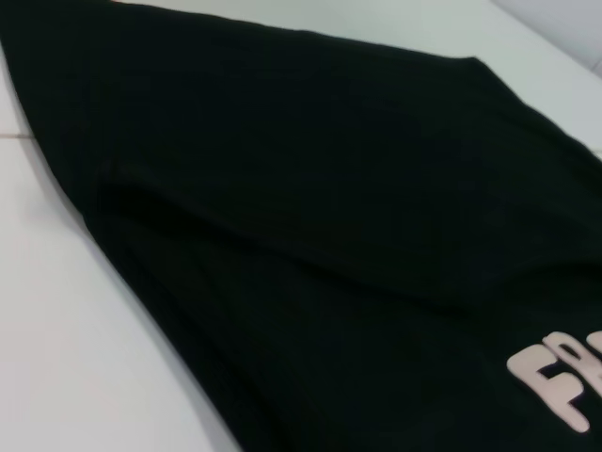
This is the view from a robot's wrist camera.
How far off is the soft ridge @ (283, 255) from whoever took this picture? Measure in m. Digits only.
0.288
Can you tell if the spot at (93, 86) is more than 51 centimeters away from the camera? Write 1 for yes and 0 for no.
0
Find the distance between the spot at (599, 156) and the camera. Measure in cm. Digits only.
60.2
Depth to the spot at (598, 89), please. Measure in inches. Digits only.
32.7
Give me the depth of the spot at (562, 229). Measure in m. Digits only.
0.430
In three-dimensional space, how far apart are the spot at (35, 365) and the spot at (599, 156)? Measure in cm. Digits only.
58.4
